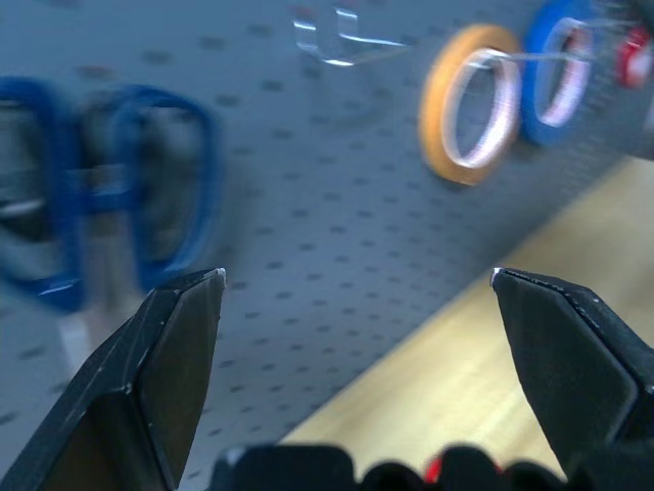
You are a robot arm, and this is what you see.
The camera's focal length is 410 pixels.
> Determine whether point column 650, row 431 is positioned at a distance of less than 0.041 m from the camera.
no
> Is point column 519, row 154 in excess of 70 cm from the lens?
no
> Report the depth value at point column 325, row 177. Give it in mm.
234 mm, roughly.
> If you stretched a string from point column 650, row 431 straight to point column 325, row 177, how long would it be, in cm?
Best guess: 19.3 cm.
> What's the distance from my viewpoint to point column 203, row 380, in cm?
That's 8.8 cm.
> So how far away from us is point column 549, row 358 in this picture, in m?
0.083 m from the camera.
